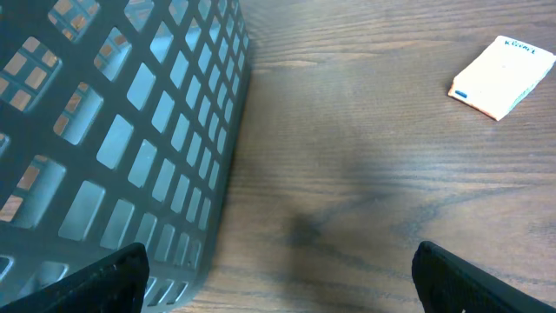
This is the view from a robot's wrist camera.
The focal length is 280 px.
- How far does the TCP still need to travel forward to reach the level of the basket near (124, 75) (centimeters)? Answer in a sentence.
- The along-axis distance from the fingertips to the basket near (124, 75) works out to 7.0 centimeters.
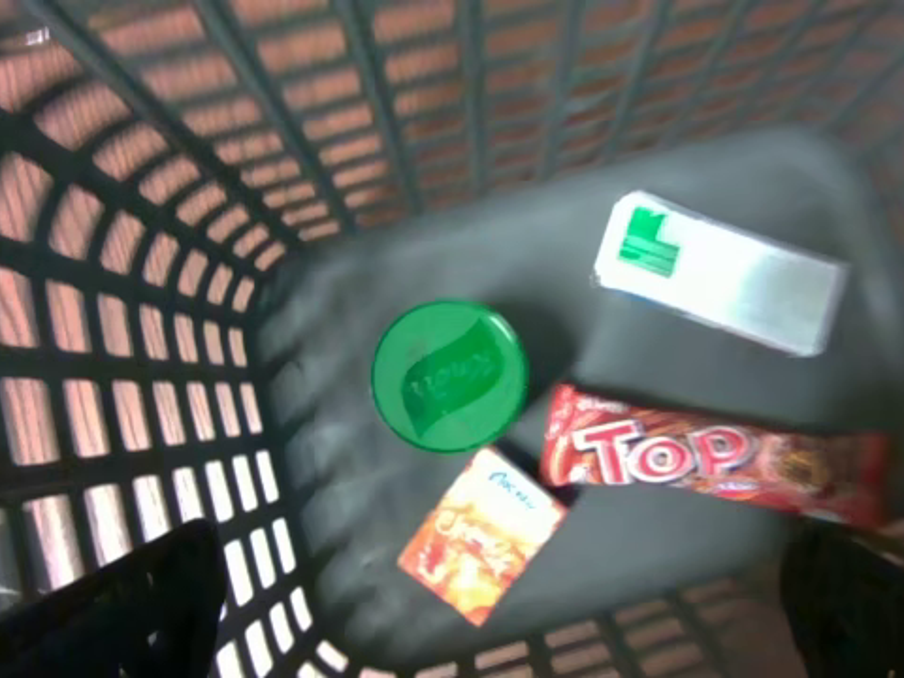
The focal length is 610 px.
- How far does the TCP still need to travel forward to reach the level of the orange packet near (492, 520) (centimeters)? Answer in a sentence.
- The along-axis distance from the fingertips to the orange packet near (492, 520) works out to 16.0 centimeters.
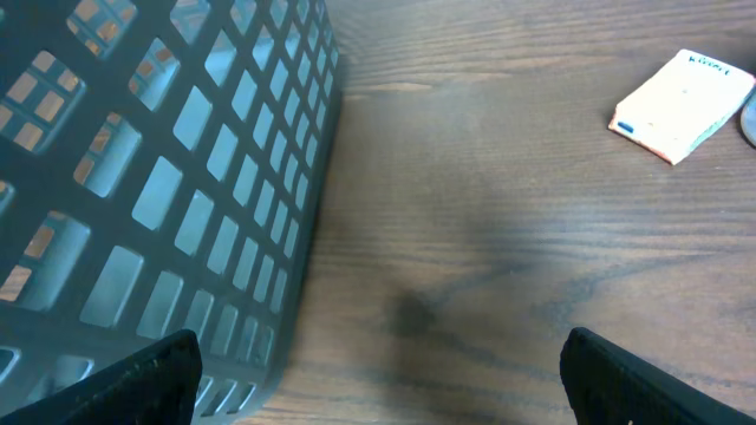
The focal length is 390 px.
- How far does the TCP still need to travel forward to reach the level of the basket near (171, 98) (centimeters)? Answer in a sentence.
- The along-axis distance from the fingertips to the basket near (171, 98) works out to 6.9 centimeters.
